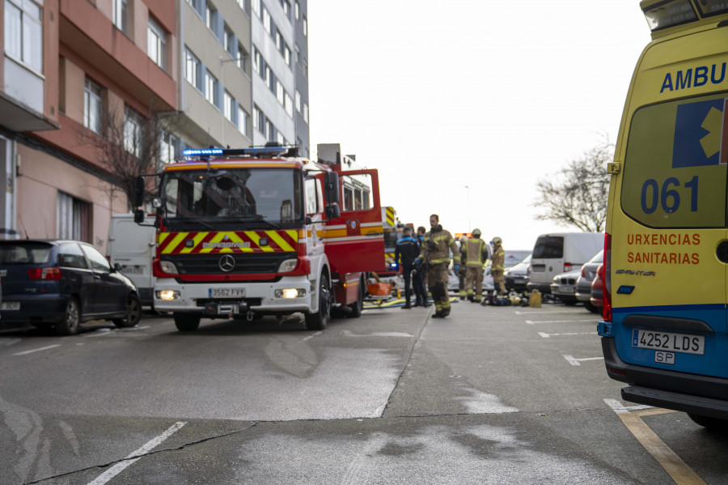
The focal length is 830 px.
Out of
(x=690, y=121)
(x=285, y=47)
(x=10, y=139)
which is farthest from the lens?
(x=285, y=47)

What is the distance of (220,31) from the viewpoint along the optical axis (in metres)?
37.3

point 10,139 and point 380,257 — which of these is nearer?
point 380,257

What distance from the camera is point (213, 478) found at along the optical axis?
15.8 ft

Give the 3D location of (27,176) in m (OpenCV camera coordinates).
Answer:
(-8.28, -1.61, 20.53)

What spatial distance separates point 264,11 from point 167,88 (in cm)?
2091

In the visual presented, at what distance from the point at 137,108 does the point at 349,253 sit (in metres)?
14.9

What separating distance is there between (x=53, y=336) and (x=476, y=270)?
12.9 metres

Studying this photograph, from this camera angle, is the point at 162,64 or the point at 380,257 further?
the point at 162,64

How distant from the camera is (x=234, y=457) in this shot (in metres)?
5.31

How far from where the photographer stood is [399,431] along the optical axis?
6051 millimetres

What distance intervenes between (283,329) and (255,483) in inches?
379

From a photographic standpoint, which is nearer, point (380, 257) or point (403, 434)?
point (403, 434)

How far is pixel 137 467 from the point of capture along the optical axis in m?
5.06

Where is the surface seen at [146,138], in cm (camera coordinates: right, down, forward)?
(-599, -285, 2291)

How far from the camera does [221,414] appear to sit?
21.9ft

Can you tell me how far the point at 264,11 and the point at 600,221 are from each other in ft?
93.4

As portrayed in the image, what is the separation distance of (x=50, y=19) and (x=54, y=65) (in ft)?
3.50

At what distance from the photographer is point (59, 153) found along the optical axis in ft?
73.3

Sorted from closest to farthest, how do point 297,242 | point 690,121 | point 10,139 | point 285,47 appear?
point 690,121
point 297,242
point 10,139
point 285,47

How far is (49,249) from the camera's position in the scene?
13.4 metres

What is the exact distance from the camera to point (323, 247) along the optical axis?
14.4 metres

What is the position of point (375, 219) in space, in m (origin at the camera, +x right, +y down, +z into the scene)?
(0.22, -0.42, 15.32)
